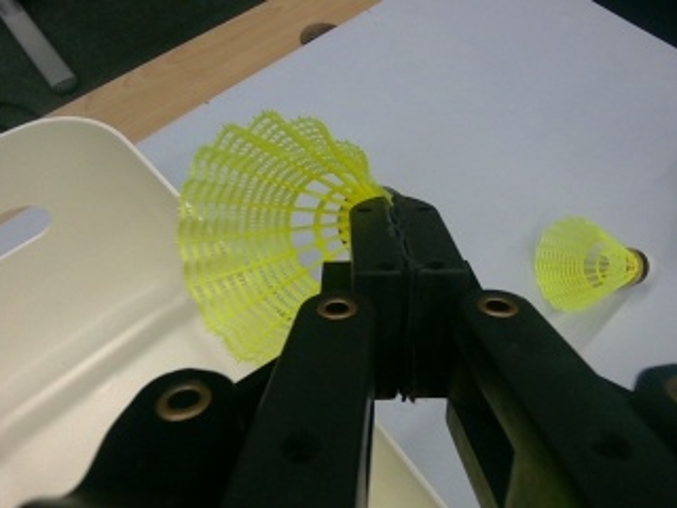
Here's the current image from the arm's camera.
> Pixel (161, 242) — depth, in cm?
About 28.5 cm.
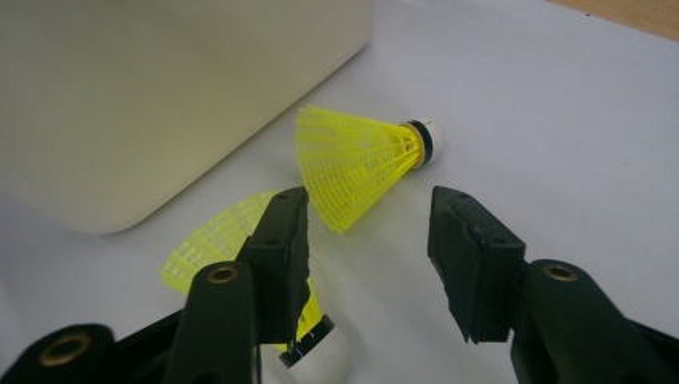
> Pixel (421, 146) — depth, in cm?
About 18.6 cm.
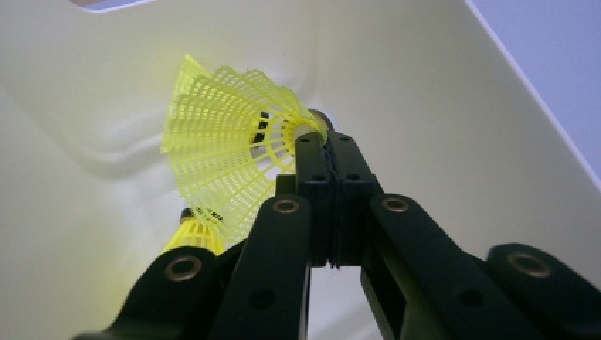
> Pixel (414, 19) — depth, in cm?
About 13.0 cm.
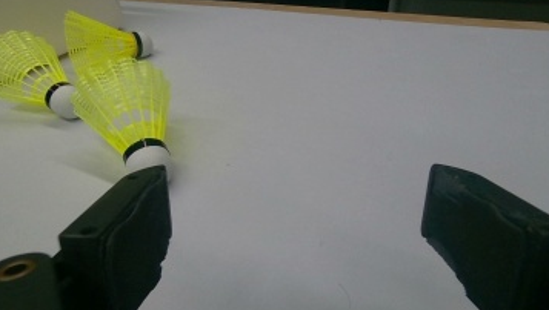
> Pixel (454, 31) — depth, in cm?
About 38.0 cm.
